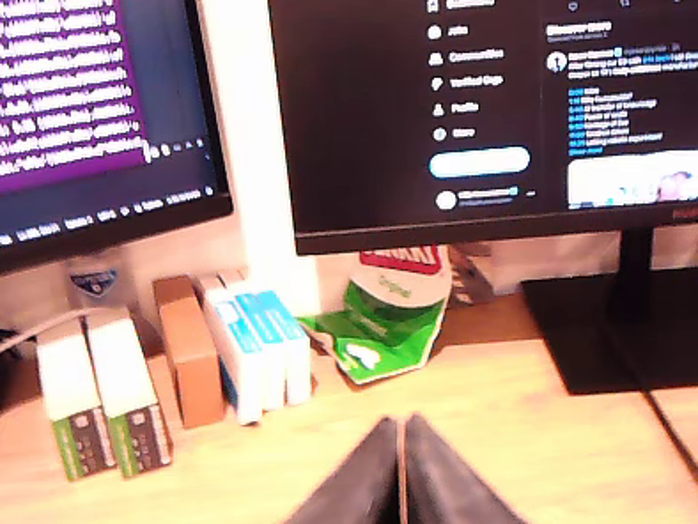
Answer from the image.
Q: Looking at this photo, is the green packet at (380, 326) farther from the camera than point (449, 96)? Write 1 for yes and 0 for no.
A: 1
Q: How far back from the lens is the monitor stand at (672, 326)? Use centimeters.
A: 62.9 centimeters
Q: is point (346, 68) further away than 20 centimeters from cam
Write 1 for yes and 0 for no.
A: 1
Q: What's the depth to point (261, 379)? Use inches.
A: 22.3 inches
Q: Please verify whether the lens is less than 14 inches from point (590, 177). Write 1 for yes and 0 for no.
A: 0
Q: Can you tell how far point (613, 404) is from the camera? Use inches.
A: 21.6 inches
